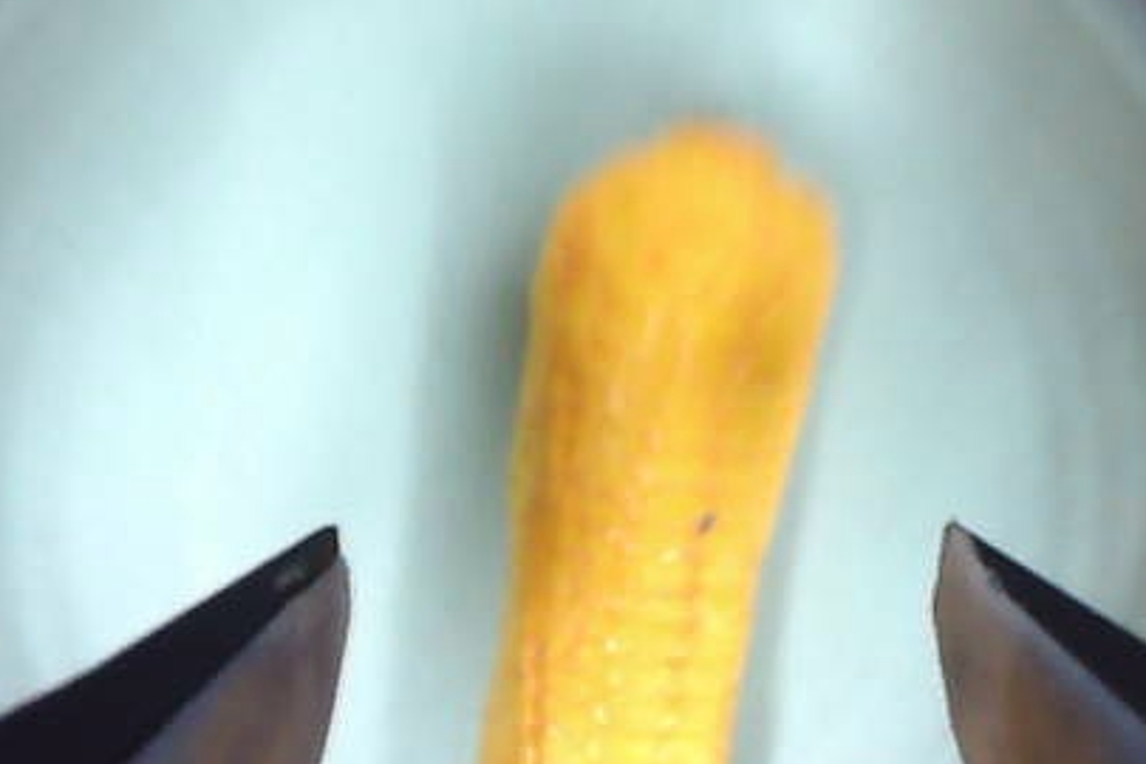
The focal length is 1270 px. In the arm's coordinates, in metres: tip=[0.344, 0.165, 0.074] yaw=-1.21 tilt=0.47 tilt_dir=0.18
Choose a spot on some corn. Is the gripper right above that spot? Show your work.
Corn: pixel (657, 544)
Going straight down, the gripper lands at: (627, 540)
Gap right in the image ~ 0.004 m
Gap up in the image ~ 0.000 m
Image right, in the arm's axes = (cos(yaw), sin(yaw)) = (cos(-1.21), sin(-1.21)) = (0.353, -0.936)
Image up, in the arm's axes = (-sin(yaw), cos(yaw)) = (0.936, 0.353)
Move = gap right * image right + gap up * image up = 0.004 * (0.353, -0.936) + 0.000 * (0.936, 0.353) = (0.001, -0.004) m
Goal = tip + move = (0.344, 0.165) + (0.001, -0.004) = (0.345, 0.161) m
Distance to move = sqrt(0.001**2 + (-0.004)**2) = 0.004 m
Lined up (within 0.02 m)? 0.004 < 0.02, so yes
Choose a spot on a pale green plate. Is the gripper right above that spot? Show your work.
Pale green plate: pixel (89, 202)
Going straight down, the gripper lands at: (627, 540)
Gap right in the image ~ -0.074 m
Gap up in the image ~ 0.045 m
Image right, in the arm's axes = (cos(yaw), sin(yaw)) = (cos(-1.21), sin(-1.21)) = (0.353, -0.936)
Image up, in the arm's axes = (-sin(yaw), cos(yaw)) = (0.936, 0.353)
Move = gap right * image right + gap up * image up = -0.074 * (0.353, -0.936) + 0.045 * (0.936, 0.353) = (0.016, 0.085) m
Goal = tip + move = (0.344, 0.165) + (0.016, 0.085) = (0.360, 0.250) m
Distance to move = sqrt(0.016**2 + 0.085**2) = 0.086 m
Lined up (within 0.02 m)? 0.086 >= 0.02, so no
